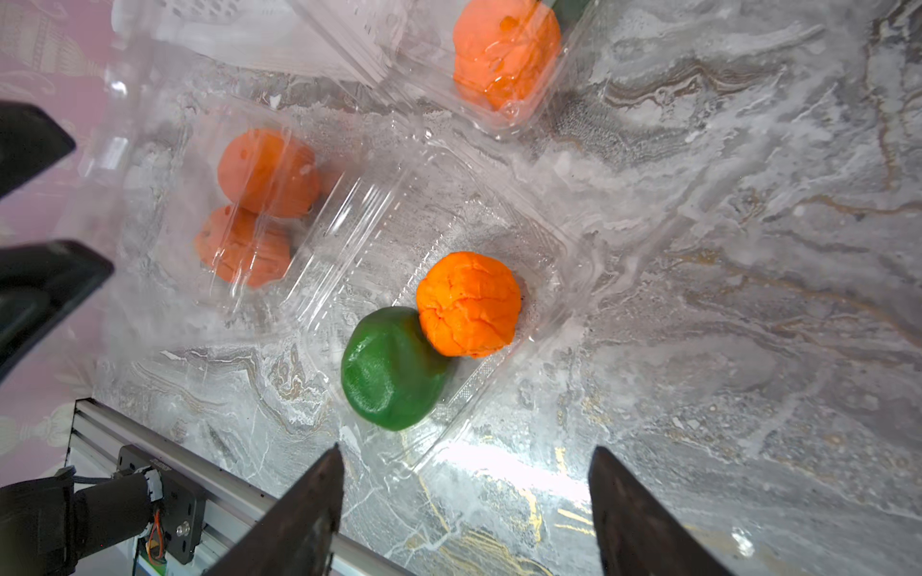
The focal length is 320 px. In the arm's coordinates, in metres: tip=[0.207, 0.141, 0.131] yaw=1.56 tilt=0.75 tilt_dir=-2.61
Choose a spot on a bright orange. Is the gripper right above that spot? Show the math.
Bright orange: at (469, 304)
Spot straight below the gripper: (548, 397)
Error right in the picture ≈ -0.033 m
Error up in the picture ≈ 0.053 m
Picture right, in the arm's axes = (cos(yaw), sin(yaw)) = (cos(1.56), sin(1.56)) = (0.011, 1.000)
Picture up, in the arm's axes = (-sin(yaw), cos(yaw)) = (-1.000, 0.011)
Move = error right × picture right + error up × picture up = -0.033 × (0.011, 1.000) + 0.053 × (-1.000, 0.011) = (-0.053, -0.032) m
New position = tip + move = (0.207, 0.141) + (-0.053, -0.032) = (0.154, 0.109) m
Length of the move = √((-0.053)² + (-0.032)²) = 0.062 m
Lined up (within 0.02 m)? 0.062 ≥ 0.02, so no
